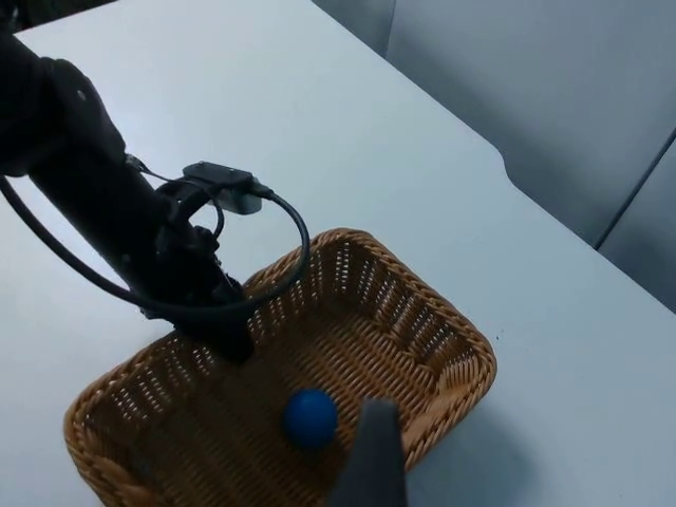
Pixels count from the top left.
From what you can see, is the blue ball too wide to fit between fingers opened to 7 centimeters? Return a boolean.
Answer: False
To get to the blue ball, must the basket near (176, 428) move right or left in the picture?
Answer: Right
